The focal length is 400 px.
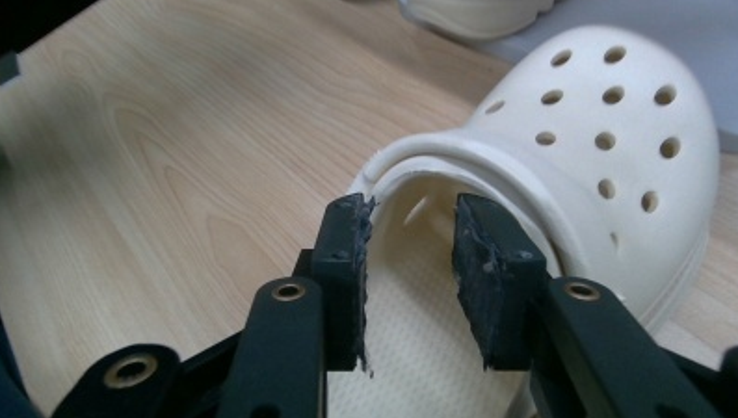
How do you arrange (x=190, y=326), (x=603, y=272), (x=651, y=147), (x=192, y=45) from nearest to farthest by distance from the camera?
(x=603, y=272)
(x=651, y=147)
(x=190, y=326)
(x=192, y=45)

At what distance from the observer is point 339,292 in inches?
3.06

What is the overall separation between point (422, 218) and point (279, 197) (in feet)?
0.388

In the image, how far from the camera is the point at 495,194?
0.096 metres

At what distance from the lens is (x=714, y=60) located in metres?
0.203

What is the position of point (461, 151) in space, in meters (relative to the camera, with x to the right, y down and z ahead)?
(0.023, -0.014, 0.097)

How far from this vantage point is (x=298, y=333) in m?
0.062

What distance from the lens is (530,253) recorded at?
76 mm

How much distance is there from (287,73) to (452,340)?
0.228 meters

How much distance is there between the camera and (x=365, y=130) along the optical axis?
24.6cm

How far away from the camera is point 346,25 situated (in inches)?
11.80

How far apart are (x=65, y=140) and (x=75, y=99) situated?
4.5 cm

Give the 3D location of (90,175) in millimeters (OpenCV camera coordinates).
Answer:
(-195, -23, 285)

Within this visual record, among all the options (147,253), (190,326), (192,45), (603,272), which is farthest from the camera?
(192,45)

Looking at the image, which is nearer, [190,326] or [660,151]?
[660,151]

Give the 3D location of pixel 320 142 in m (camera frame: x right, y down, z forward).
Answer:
(-0.030, -0.041, 0.250)

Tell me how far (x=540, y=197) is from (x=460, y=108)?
159mm

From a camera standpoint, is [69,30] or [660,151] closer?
[660,151]

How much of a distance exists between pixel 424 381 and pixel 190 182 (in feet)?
0.660

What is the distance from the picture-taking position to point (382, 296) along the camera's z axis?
13.9 cm

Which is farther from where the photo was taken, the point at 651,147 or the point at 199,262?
the point at 199,262

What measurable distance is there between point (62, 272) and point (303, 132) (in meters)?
0.170

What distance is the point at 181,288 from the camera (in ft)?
0.730
